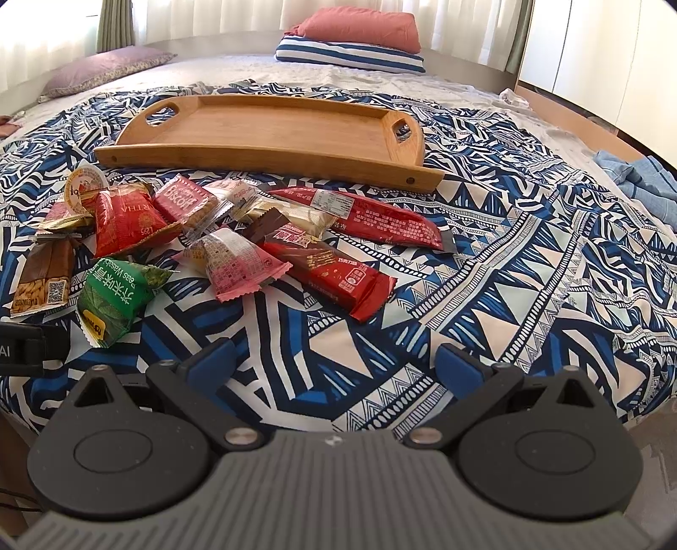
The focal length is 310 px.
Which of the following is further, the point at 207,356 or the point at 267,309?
the point at 267,309

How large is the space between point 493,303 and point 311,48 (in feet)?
4.370

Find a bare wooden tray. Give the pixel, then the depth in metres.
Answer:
(262, 127), 0.377 metres

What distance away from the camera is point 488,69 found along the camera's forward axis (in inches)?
54.44

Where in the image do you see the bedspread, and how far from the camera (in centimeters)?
(529, 275), 20.9 centimeters

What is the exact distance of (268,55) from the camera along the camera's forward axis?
130.3 centimetres

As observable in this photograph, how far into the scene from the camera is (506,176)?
366 mm

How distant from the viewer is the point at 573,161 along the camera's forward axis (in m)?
0.549

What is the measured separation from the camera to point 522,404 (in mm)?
69

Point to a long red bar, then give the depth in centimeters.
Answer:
(372, 218), 22.7 centimeters

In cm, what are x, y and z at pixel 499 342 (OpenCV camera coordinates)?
(9.1, 4.1, 15.5)

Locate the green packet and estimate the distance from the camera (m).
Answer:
(114, 296), 0.136 m

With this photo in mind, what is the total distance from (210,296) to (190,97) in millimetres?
437

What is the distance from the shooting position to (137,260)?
0.172m

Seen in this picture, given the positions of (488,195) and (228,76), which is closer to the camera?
(488,195)

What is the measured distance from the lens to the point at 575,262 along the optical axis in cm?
22.0

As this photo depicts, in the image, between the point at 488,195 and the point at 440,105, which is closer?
the point at 488,195

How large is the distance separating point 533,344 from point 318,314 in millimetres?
126

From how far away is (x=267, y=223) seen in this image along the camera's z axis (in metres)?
0.199

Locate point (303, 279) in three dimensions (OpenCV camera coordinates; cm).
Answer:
(-1.8, 0.5, 17.7)

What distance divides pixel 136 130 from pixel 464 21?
1758mm
